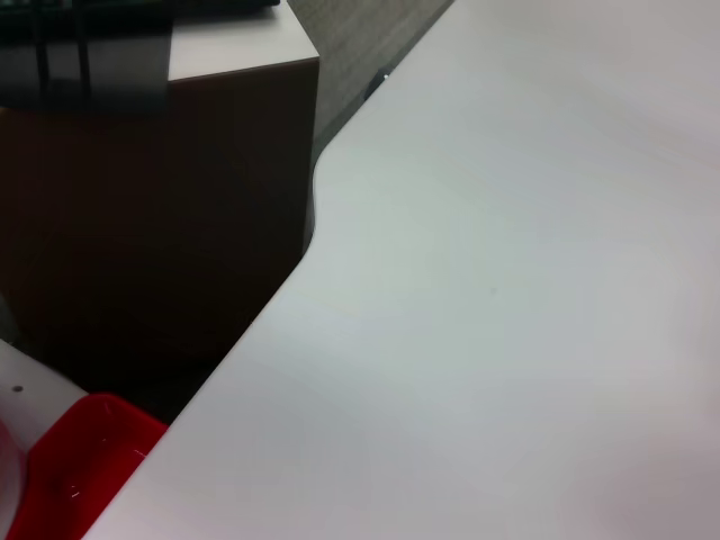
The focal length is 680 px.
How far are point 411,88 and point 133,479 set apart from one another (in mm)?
221

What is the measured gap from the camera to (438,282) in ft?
0.861

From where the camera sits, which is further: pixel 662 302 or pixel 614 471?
pixel 662 302

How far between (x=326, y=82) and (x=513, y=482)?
128.3cm

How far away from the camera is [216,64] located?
62.7cm

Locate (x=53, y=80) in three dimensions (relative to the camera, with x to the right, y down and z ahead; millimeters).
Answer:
(-267, -165, 586)

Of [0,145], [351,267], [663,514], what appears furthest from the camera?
[0,145]

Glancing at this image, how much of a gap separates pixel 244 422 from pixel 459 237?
0.380 ft

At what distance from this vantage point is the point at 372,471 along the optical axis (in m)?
0.213

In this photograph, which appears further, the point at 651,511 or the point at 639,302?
the point at 639,302

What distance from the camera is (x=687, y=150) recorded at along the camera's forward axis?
327 millimetres

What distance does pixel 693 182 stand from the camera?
314 millimetres

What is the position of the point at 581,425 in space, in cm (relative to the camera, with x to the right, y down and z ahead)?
(7.2, 5.1, 23.1)

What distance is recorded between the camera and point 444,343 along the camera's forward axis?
0.806ft

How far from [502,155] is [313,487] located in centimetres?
17.6

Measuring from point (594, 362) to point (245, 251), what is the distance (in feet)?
2.025

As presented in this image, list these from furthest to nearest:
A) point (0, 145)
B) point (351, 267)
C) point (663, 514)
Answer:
point (0, 145)
point (351, 267)
point (663, 514)

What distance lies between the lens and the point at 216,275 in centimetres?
82.9

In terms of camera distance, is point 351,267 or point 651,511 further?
point 351,267

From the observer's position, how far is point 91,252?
722 mm

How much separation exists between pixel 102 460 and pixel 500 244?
0.554 meters

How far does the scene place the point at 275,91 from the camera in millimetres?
662

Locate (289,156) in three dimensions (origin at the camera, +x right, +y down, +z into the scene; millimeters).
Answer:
(-83, -126, 731)
